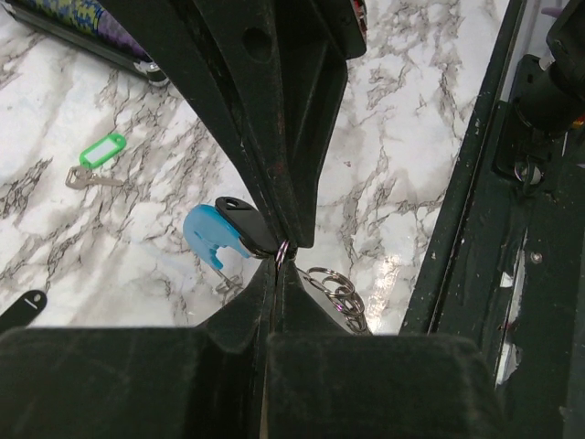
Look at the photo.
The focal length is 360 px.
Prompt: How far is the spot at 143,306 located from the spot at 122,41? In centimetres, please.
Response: 27.6 centimeters

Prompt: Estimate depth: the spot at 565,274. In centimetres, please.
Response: 35.5 centimeters

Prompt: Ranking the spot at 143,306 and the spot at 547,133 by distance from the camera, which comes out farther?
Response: The spot at 547,133

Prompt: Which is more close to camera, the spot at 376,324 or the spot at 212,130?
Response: The spot at 212,130

